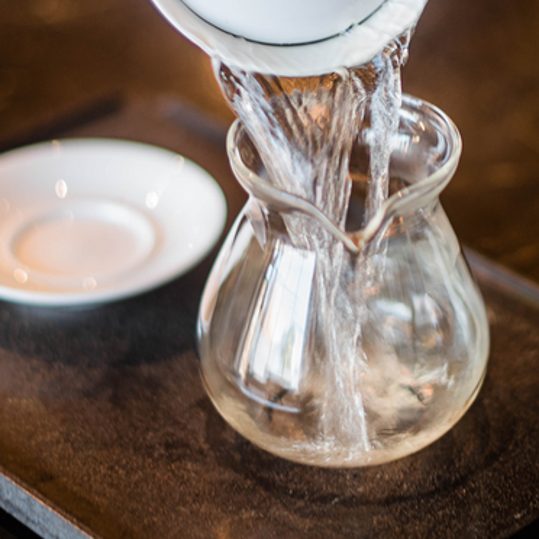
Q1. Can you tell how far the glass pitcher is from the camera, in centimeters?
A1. around 37.6 cm

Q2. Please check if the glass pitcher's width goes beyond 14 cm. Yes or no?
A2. no

